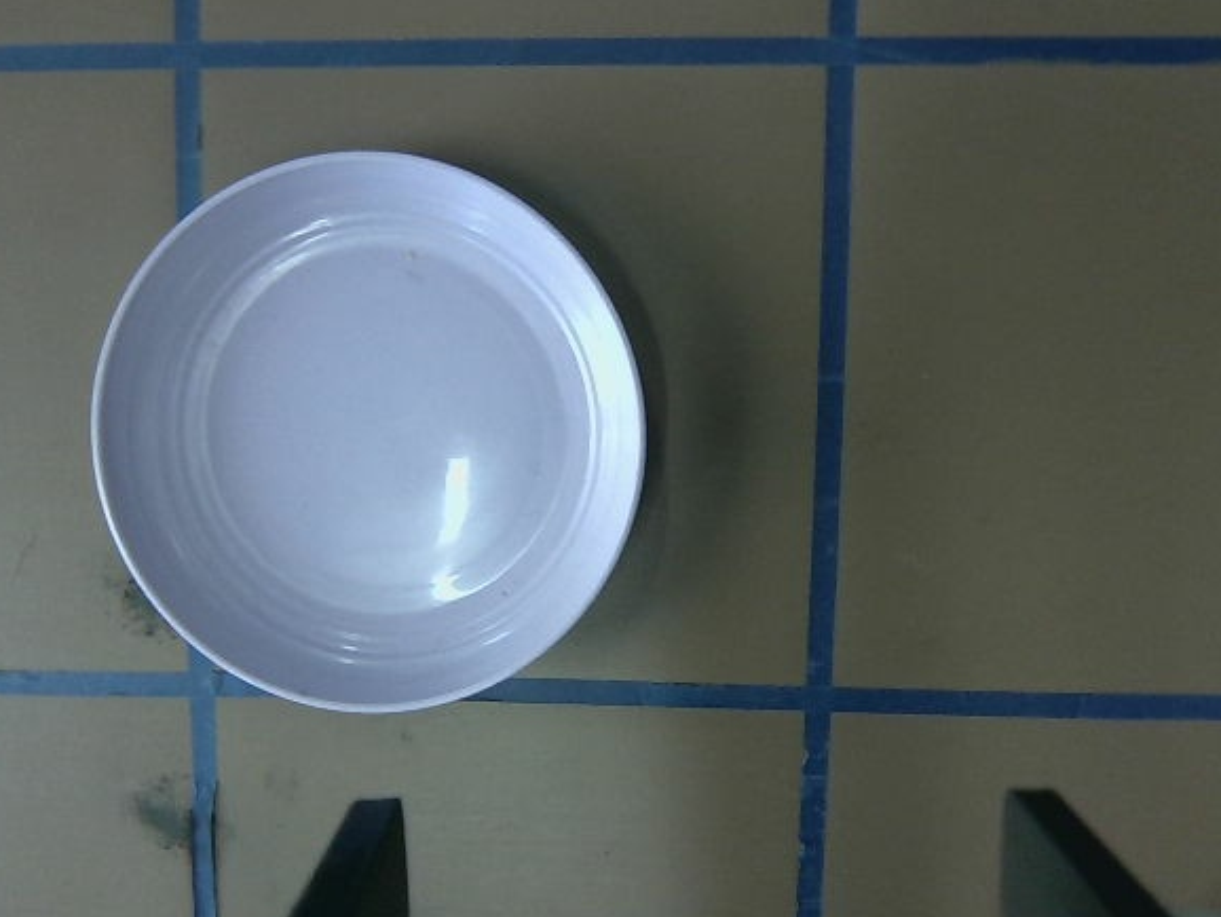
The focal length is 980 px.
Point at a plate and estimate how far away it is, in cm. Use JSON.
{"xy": [368, 404], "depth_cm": 37.0}
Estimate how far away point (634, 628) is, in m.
0.375
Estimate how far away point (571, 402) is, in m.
0.364
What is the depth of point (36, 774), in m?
0.393
